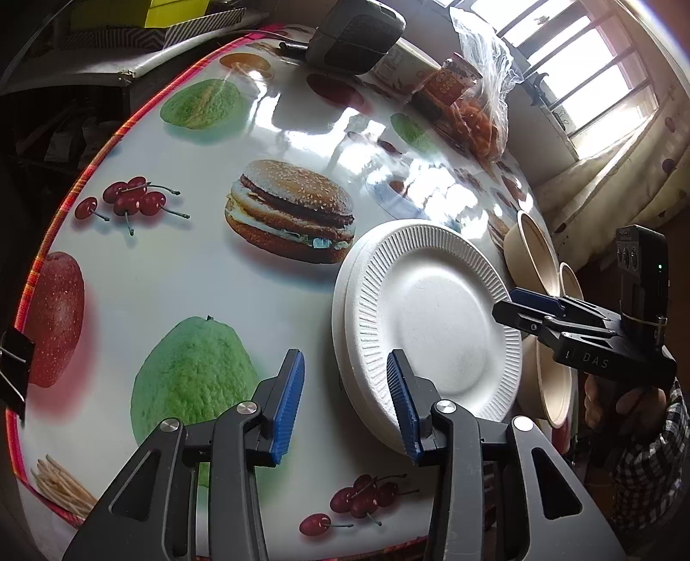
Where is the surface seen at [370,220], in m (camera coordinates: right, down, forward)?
(0.022, -0.056, 0.209)

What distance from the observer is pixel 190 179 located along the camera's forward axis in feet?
0.479

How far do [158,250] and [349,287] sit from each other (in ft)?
0.377

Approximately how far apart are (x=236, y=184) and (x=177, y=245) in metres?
0.061

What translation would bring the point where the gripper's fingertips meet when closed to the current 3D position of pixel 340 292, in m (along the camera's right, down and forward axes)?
(-0.001, -0.033, 0.024)

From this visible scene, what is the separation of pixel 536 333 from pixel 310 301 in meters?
0.165

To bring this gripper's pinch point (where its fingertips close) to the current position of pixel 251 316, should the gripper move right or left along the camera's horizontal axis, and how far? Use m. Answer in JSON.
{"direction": "left", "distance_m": 0.051}

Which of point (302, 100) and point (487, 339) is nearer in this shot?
point (487, 339)

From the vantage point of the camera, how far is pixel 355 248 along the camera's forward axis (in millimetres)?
171

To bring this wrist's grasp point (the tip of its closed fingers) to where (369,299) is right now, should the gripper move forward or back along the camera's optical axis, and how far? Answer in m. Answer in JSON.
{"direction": "forward", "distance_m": 0.025}

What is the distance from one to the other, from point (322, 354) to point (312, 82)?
315 millimetres

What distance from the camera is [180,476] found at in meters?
0.048

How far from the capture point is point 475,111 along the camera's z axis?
37.8 cm

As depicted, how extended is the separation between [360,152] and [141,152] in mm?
200

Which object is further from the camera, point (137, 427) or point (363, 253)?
point (363, 253)

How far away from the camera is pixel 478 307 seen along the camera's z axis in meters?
0.210

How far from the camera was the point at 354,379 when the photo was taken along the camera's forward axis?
0.137m

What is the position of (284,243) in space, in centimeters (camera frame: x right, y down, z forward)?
(-3.8, -3.0, 16.6)

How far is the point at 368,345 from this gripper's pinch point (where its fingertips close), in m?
0.021

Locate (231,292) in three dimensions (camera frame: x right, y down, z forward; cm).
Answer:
(-6.3, 0.2, 13.9)

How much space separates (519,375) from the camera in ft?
0.600

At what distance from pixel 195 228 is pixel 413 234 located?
0.488 ft

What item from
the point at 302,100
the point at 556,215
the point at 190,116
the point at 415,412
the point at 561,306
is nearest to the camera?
the point at 415,412

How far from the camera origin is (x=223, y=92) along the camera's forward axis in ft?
0.600

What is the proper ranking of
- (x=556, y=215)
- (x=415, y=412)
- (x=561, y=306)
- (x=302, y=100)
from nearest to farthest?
(x=415, y=412), (x=561, y=306), (x=302, y=100), (x=556, y=215)

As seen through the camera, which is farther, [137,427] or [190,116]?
[190,116]

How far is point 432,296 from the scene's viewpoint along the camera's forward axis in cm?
19.0
